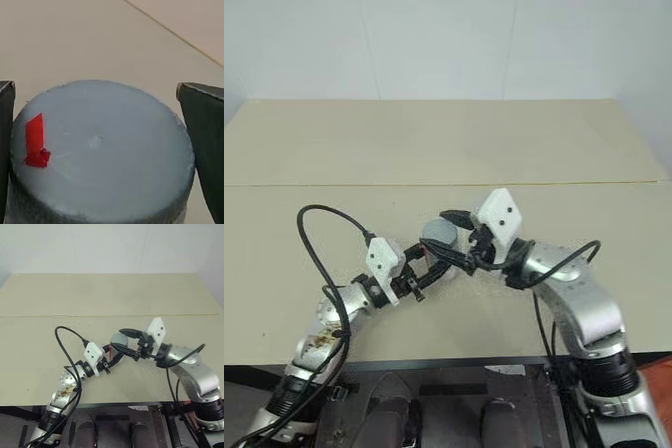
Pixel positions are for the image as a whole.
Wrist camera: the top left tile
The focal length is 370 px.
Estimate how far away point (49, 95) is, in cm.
9.9
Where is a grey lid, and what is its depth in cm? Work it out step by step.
Position in the image: (95, 158)
Opposite edges: (12, 163), (193, 163)
Size in the image = 193 - 12 = 181 px
Actual size ≈ 4.1 cm
Depth = focal length · actual size / size in the image = 370 · 4.1 / 181 = 8.4 cm
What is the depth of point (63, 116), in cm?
9.3
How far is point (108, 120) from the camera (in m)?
0.092
